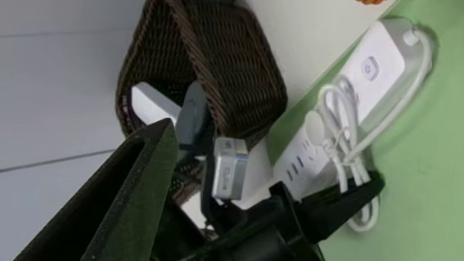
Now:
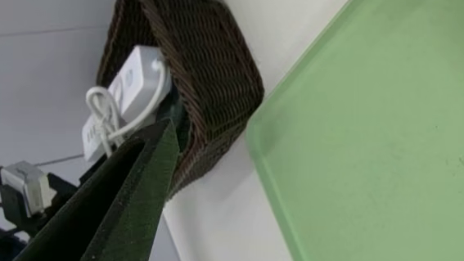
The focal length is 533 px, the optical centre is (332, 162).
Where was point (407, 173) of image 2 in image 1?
[433, 188]
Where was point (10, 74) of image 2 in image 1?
[34, 72]
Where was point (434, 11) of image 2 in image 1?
out of view
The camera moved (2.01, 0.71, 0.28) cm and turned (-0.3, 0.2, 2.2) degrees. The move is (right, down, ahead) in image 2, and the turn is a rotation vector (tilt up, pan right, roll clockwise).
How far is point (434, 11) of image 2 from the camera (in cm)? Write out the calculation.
Same point in image 1: out of view, so can't triangulate
Estimated depth ≈ 36.9 cm
